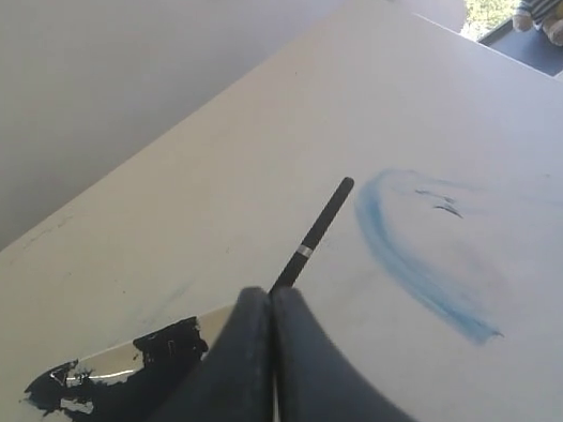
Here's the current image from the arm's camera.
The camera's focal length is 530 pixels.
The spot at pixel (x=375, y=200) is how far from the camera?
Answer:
About 39.7 cm.
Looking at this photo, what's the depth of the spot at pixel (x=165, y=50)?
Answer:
That's 64.3 cm.
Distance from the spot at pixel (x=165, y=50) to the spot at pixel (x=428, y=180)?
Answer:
Around 40.1 cm, point to point.
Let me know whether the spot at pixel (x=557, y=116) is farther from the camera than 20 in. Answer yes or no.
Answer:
no
